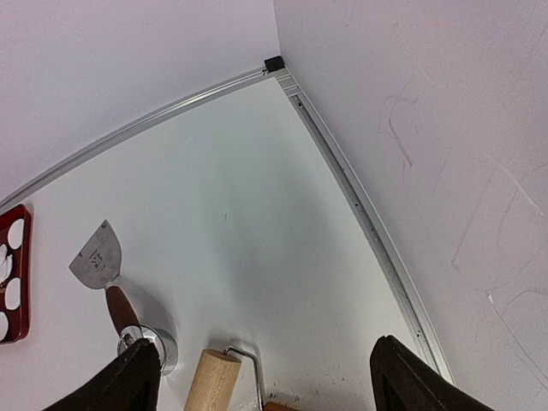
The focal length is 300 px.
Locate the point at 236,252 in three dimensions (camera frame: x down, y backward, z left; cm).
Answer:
(5.2, -32.7, 3.5)

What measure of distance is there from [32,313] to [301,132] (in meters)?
0.483

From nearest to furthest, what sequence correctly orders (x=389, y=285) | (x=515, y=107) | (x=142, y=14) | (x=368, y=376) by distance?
(x=515, y=107) < (x=368, y=376) < (x=389, y=285) < (x=142, y=14)

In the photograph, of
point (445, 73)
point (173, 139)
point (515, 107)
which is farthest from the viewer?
point (173, 139)

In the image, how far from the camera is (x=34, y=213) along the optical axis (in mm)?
406

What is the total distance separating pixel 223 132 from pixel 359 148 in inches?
7.48

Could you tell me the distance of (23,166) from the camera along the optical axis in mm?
418

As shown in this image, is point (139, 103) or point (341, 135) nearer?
point (341, 135)

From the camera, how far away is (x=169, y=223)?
35.5 cm

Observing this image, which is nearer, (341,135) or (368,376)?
(368,376)

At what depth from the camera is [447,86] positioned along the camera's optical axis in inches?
5.82

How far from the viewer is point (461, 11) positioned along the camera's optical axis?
108 mm

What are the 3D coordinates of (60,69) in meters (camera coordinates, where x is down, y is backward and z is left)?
(-0.195, -0.319, 0.297)

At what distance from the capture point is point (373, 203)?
32.2 centimetres

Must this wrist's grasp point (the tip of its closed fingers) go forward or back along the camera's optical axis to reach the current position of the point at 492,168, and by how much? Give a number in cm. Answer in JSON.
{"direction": "forward", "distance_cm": 4.2}

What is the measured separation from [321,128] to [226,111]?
0.465 feet

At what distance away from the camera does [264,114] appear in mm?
403

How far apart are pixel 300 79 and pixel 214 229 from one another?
9.90 inches

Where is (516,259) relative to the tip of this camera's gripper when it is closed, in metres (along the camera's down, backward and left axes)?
(-0.019, -0.038, -0.147)

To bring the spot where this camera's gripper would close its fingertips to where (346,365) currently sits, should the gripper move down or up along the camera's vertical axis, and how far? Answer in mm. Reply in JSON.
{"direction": "down", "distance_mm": 108}

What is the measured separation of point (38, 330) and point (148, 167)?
302 mm

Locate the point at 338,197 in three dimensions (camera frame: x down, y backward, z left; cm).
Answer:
(-1.0, -33.5, -8.2)

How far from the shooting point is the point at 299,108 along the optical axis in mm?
400

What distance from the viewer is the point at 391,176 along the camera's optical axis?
264 mm

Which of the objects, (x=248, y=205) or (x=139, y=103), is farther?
(x=139, y=103)

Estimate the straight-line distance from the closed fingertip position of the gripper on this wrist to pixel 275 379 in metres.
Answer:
0.210

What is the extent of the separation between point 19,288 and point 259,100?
1.593 ft
